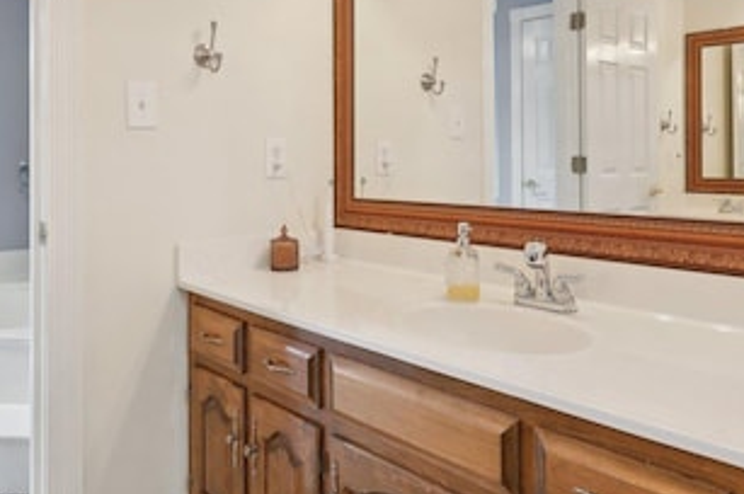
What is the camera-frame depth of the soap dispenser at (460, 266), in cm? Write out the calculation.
Edges: (463, 221), (463, 302)
True size parallel to the image plane ≈ 20.7 cm
Size in pixels = 302 − 221 = 81 px
Focal length ≈ 660 px
Distance = focal length × true size / size in pixels = 660 × 20.7 / 81 = 168.7 cm
